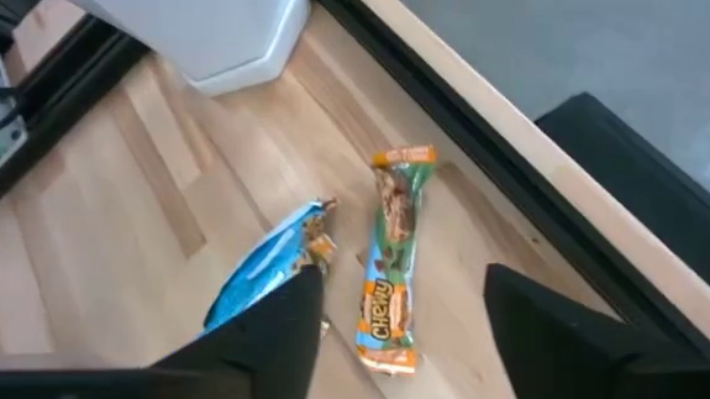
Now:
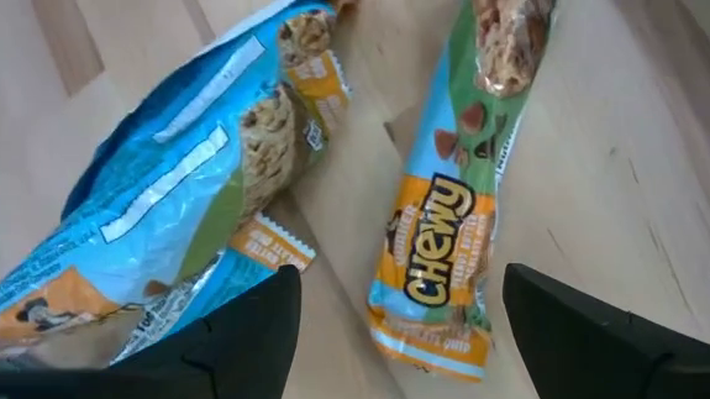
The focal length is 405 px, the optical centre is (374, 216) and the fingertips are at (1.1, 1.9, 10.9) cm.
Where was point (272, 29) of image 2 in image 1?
[298, 224]
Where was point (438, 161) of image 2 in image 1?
[377, 273]
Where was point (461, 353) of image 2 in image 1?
[403, 361]
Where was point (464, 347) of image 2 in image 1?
[404, 358]
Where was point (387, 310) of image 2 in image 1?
[365, 346]
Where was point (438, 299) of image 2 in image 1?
[386, 335]
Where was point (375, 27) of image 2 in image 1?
[345, 210]
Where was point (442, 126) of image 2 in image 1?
[376, 258]
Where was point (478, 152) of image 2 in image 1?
[392, 267]
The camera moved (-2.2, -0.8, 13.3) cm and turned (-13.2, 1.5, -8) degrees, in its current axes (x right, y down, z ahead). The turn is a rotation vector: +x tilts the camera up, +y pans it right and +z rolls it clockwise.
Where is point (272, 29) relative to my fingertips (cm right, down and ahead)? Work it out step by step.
Same point in image 1: (298, 224)
Lens distortion: small
With the camera's turn undone = (298, 224) rotated by (13.2, -1.5, 8) degrees = (291, 118)
Shift in y = 118 - 29 = 89 px
Pixels from centre = 118 - 216 = -98 px
Depth = (focal length * move down - pixels from centre * move ahead) / shift = (405 * (-0.8) - (-98) * 13.3) / 89 = (-324 - (-1303.4)) / 89 = 979.4 / 89 = 11.0 cm
Right of the camera = (x - centre x) * depth / focal length = (272 - 374) * 11.0 / 405 = -2.8 cm
Down from the camera = (y - centre y) * depth / focal length = (29 - 216) * 11.0 / 405 = -5.1 cm
Offset = (right, down, depth) - fingertips = (-2.8, -5.1, 11.0) - (1.1, 1.9, 10.9) = (-3.9, -7.0, 0.1) cm
Between the fingers? no
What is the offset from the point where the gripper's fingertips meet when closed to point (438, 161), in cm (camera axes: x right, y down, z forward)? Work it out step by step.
Same point in image 1: (377, 273)
Lens distortion: small
With the camera's turn undone = (377, 273) rotated by (13.2, -1.5, 8) degrees = (365, 179)
Shift in x = 365 - 438 = -73 px
Pixels from centre = 365 - 374 = -9 px
Depth = (focal length * move right - pixels from centre * move ahead) / shift = (405 * (-2.2) - (-9) * 13.3) / (-73) = (-891 - (-119.7)) / (-73) = -771.3 / (-73) = 10.6 cm
Right of the camera = (x - centre x) * depth / focal length = (438 - 374) * 10.6 / 405 = 1.7 cm
Down from the camera = (y - centre y) * depth / focal length = (161 - 216) * 10.6 / 405 = -1.4 cm
Offset = (right, down, depth) - fingertips = (1.7, -1.4, 10.6) - (1.1, 1.9, 10.9) = (0.6, -3.3, -0.3) cm
Between the fingers? no
